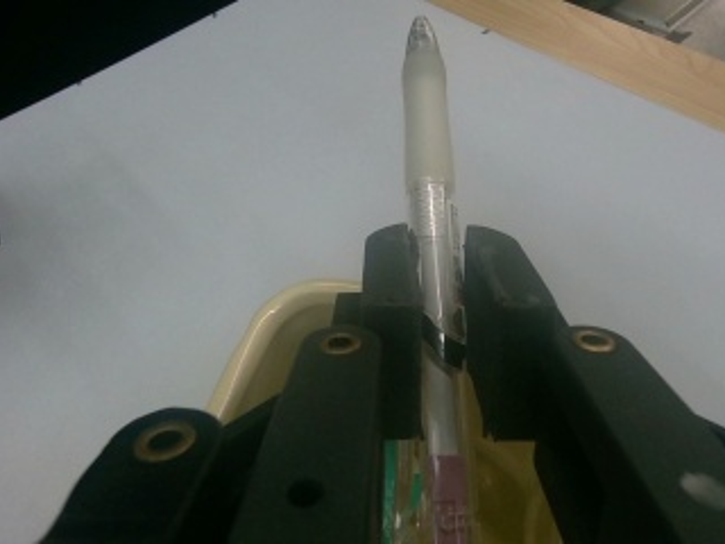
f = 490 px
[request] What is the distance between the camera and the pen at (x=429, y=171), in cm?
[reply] Approximately 9.9 centimeters
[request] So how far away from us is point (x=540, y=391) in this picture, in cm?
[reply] Approximately 7.9 centimeters
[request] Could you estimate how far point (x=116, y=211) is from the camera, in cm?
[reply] Approximately 30.6 centimeters
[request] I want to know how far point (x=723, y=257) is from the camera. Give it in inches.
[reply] Approximately 9.1 inches
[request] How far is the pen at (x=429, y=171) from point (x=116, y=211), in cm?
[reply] Approximately 26.2 centimeters
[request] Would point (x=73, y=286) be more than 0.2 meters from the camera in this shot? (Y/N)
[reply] Y
